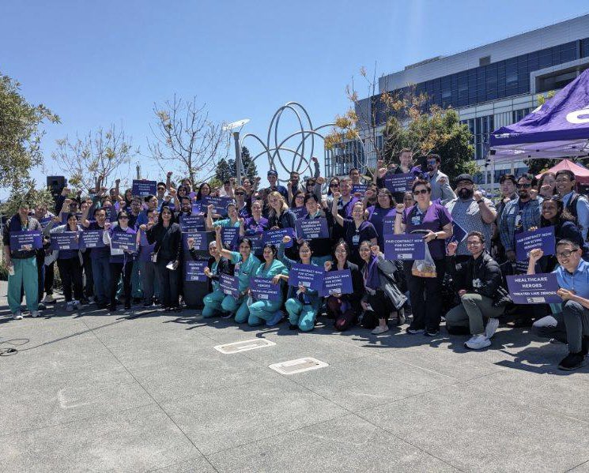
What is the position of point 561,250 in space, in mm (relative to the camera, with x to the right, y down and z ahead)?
(3008, 160, 5645)

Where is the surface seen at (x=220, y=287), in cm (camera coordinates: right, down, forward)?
(-131, 92, 895)

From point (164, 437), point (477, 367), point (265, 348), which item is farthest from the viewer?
point (265, 348)

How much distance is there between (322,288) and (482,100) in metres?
71.3

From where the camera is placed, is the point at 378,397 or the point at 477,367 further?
the point at 477,367

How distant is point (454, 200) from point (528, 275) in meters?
2.18

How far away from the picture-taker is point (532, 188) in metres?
7.70

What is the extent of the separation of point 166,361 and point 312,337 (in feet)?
6.90

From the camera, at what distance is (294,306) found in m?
7.75

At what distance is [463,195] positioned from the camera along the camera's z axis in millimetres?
7559

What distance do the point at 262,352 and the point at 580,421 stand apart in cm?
367

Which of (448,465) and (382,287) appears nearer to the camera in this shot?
(448,465)

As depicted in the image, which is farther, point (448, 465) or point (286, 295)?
point (286, 295)

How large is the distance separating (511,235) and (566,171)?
3.72ft

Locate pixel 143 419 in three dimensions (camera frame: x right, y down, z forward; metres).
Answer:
(-1.33, 1.62, 4.43)

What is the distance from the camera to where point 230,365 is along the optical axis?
597cm

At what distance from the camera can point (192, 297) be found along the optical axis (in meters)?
9.96

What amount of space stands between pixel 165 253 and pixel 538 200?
6.60 meters

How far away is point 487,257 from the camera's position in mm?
6660

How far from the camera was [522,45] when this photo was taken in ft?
221

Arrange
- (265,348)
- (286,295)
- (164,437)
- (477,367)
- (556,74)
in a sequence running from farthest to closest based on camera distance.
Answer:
(556,74) → (286,295) → (265,348) → (477,367) → (164,437)

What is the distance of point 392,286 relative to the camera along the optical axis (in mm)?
7543

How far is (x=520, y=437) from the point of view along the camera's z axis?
3.79 metres
